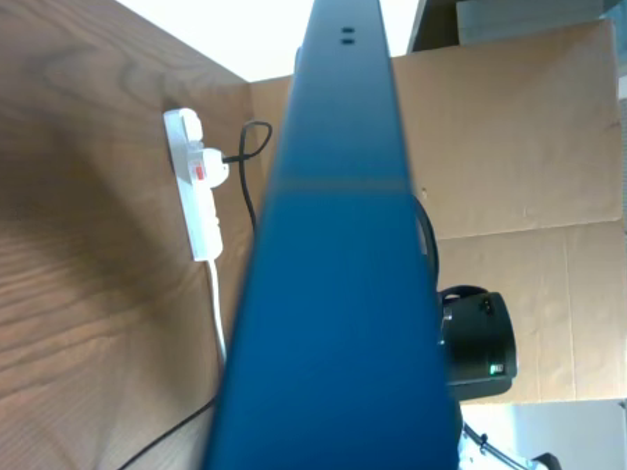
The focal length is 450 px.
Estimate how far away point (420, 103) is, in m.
0.954
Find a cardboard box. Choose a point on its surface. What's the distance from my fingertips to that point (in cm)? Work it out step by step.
Where the fingertips would meet: at (331, 394), depth ≈ 9.5 cm
Cardboard box: at (509, 110), depth ≈ 92.8 cm
Forward = object depth − fingertip depth = 92.8 − 9.5 = 83.3 cm
Right of the fingertips ≈ 35.8 cm
Down from the fingertips ≈ -28.8 cm
Straight-line distance = √(forward² + right² + down²) = √(83.3² + 35.8² + (-28.8)²) = 95.1 cm
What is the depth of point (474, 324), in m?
0.290
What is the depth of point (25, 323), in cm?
32.6
